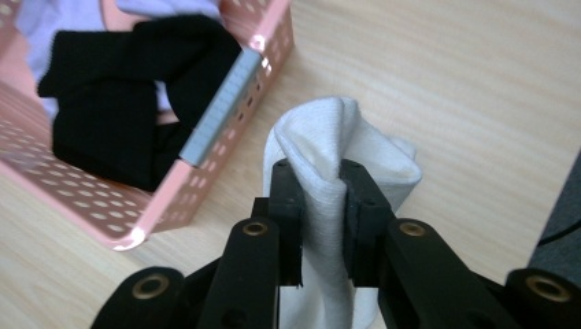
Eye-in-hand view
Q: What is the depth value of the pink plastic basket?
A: 0.204 m
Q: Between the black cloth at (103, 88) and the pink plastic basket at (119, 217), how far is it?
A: 0.118 m
